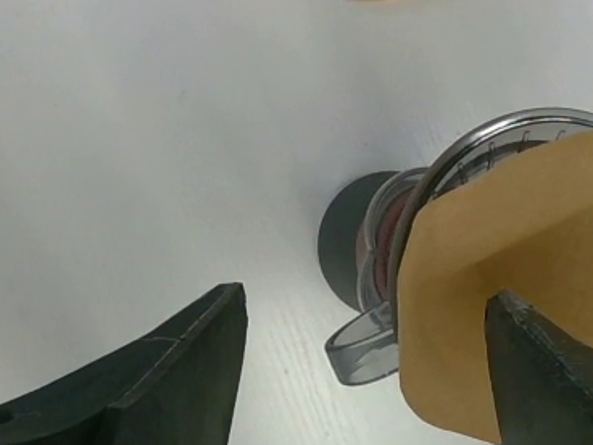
Input: how much behind the point at x=414, y=315 is the point at x=139, y=278
(in inches)
Output: 8 in
Input: Between the point at x=489, y=178 and the point at x=239, y=105, how far is it, in inches?
Output: 10 in
Input: How far from the camera would you say the point at x=284, y=29 is, in inches?
Output: 15 in
Input: Which object, the point at x=489, y=178 or the point at x=239, y=105, has more distance to the camera?
Output: The point at x=239, y=105
